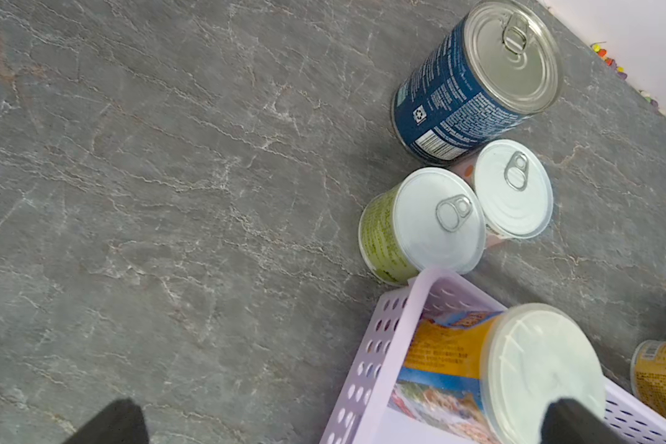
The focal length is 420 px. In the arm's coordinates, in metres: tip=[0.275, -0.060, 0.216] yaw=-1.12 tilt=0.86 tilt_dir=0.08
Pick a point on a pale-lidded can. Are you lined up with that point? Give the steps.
Pale-lidded can: pixel (420, 229)
Where the gripper would land if it went straight down: (217, 361)
Gap right in the picture ~ 0.121 m
Gap up in the picture ~ 0.079 m
Picture right, in the arm's axes = (cos(yaw), sin(yaw)) = (cos(-1.12), sin(-1.12)) = (0.436, -0.900)
Picture up, in the arm's axes = (-sin(yaw), cos(yaw)) = (0.900, 0.436)
Move = gap right * picture right + gap up * picture up = 0.121 * (0.436, -0.900) + 0.079 * (0.900, 0.436) = (0.124, -0.074) m
New position = tip + move = (0.275, -0.060) + (0.124, -0.074) = (0.399, -0.134) m
Distance to move = sqrt(0.124**2 + (-0.074)**2) = 0.144 m
Lined up (within 0.02 m)? 0.144 >= 0.02, so no
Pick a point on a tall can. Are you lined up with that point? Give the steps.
Tall can: pixel (490, 77)
Where the gripper would land if it went straight down: (217, 361)
Gap right in the picture ~ 0.150 m
Gap up in the picture ~ 0.168 m
Picture right, in the arm's axes = (cos(yaw), sin(yaw)) = (cos(-1.12), sin(-1.12)) = (0.436, -0.900)
Picture up, in the arm's axes = (-sin(yaw), cos(yaw)) = (0.900, 0.436)
Move = gap right * picture right + gap up * picture up = 0.150 * (0.436, -0.900) + 0.168 * (0.900, 0.436) = (0.217, -0.062) m
New position = tip + move = (0.275, -0.060) + (0.217, -0.062) = (0.492, -0.122) m
Distance to move = sqrt(0.217**2 + (-0.062)**2) = 0.226 m
Lined up (within 0.02 m)? 0.226 >= 0.02, so no
